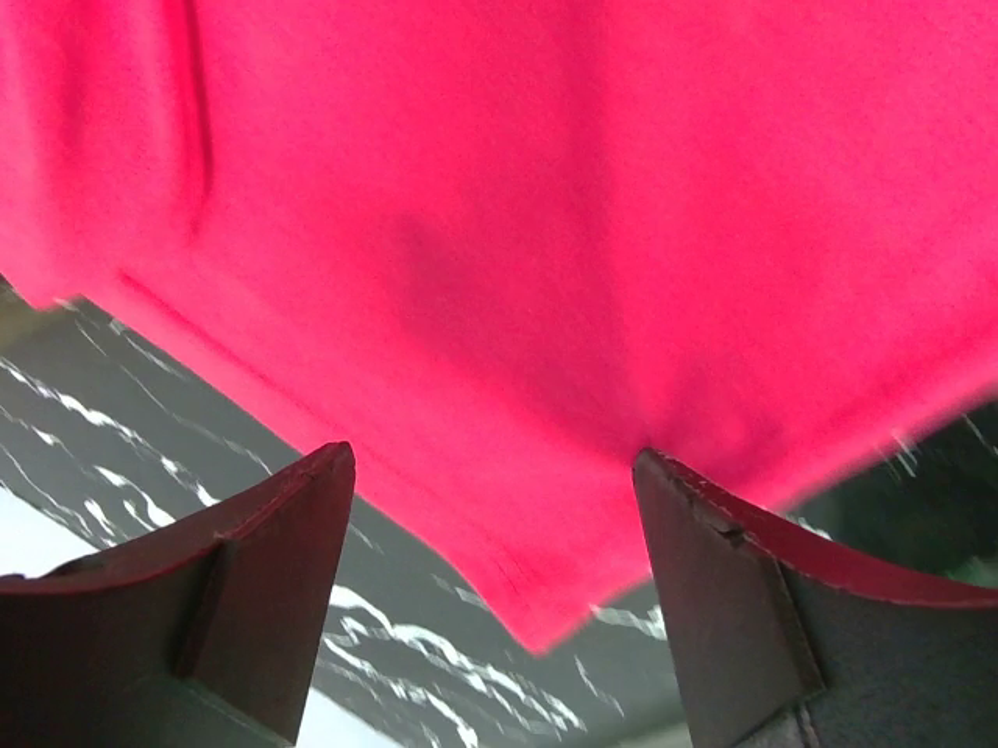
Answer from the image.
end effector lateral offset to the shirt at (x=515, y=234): right 5 millimetres
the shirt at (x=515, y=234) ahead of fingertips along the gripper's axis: 29 millimetres
